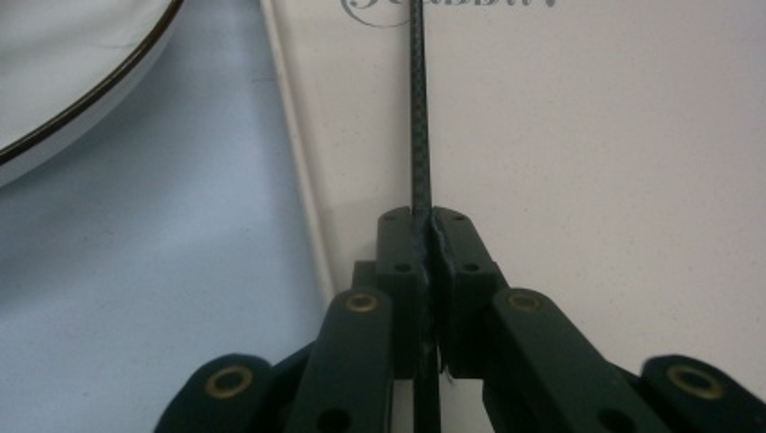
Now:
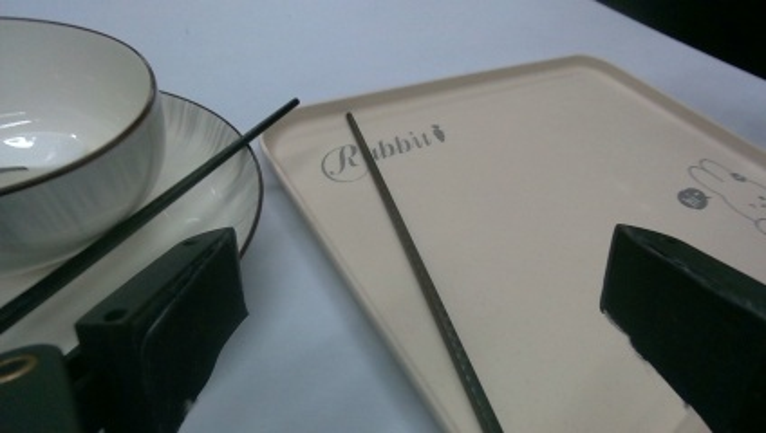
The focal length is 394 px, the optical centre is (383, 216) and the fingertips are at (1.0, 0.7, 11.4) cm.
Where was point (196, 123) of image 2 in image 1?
out of view
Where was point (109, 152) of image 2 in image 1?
out of view
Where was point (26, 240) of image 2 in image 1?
out of view
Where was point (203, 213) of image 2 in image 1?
[95, 10]
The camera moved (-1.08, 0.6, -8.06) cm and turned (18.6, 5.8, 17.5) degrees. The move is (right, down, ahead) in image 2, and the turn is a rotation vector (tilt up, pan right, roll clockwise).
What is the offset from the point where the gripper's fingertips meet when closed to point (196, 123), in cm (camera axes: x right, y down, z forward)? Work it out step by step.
Match in image 1: out of view, so can't triangulate
Depth by eye ≈ 21.2 cm
Right of the camera ≈ -10.2 cm
Down from the camera ≈ -5.1 cm
From the fingertips = (right, down, depth) - fingertips = (-10.2, -5.1, 21.2) - (1.0, 0.7, 11.4) = (-11.2, -5.8, 9.8) cm
Would closing now pinch that exact spot? no
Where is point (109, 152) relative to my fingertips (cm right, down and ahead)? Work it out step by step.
Match in image 1: out of view, so can't triangulate
Depth by eye ≈ 12.4 cm
Right of the camera = (x - centre x) × depth / focal length = (109 - 383) × 12.4 / 394 = -8.6 cm
Down from the camera = (y - centre y) × depth / focal length = (152 - 216) × 12.4 / 394 = -2.0 cm
From the fingertips = (right, down, depth) - fingertips = (-8.6, -2.0, 12.4) - (1.0, 0.7, 11.4) = (-9.6, -2.7, 1.0) cm
Would closing now pinch that exact spot? no
